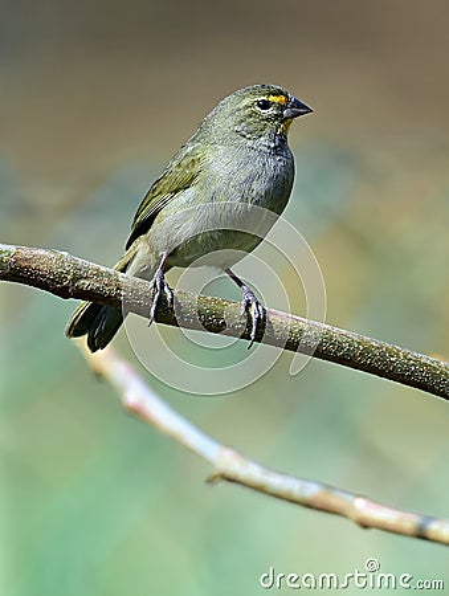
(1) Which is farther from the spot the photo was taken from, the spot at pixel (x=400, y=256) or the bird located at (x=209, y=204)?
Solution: The spot at pixel (x=400, y=256).
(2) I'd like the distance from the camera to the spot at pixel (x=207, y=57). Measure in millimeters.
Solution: About 649 millimeters.
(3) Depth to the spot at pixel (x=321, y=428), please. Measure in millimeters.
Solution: About 540 millimeters.
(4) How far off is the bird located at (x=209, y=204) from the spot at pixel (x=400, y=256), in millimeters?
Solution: About 169 millimeters.
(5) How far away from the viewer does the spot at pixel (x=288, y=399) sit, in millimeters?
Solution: About 550 millimeters.
